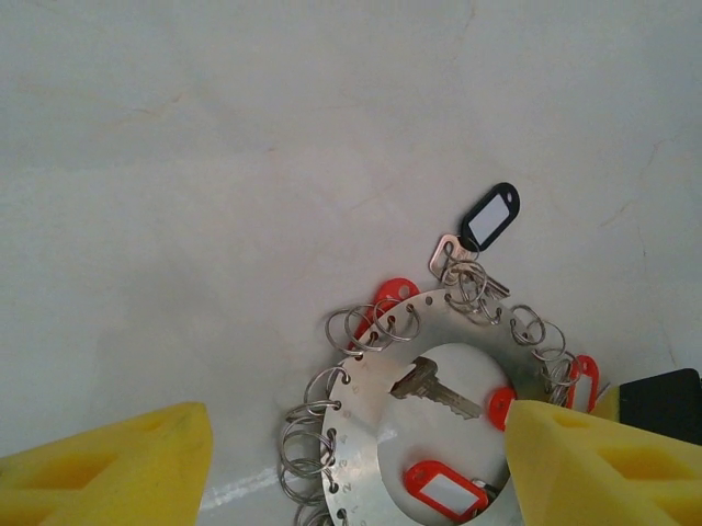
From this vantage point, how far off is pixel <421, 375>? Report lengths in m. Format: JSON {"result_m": 0.207}
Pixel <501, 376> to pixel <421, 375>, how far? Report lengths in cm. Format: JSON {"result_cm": 5.1}
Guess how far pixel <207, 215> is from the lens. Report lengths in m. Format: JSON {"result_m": 0.175}
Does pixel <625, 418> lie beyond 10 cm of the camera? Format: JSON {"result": true}
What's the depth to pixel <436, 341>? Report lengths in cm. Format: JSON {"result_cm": 21.2}
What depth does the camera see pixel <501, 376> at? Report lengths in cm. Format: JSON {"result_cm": 22.8}
